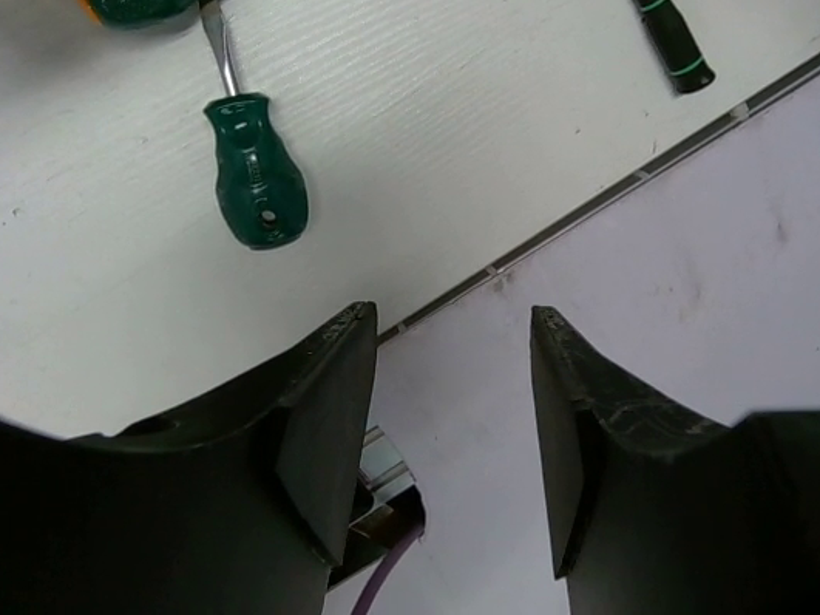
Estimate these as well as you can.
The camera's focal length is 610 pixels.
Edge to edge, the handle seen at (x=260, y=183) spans 3.0cm.
